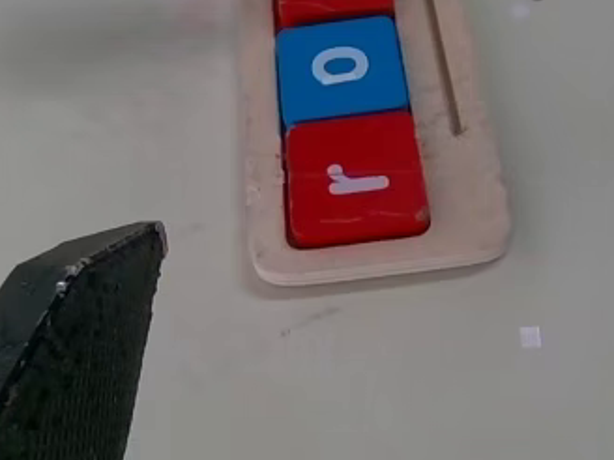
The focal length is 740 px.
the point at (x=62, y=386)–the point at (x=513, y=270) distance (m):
0.112
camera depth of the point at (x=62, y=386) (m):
0.072
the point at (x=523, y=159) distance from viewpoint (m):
0.173
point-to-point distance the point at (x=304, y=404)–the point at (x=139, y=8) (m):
0.126
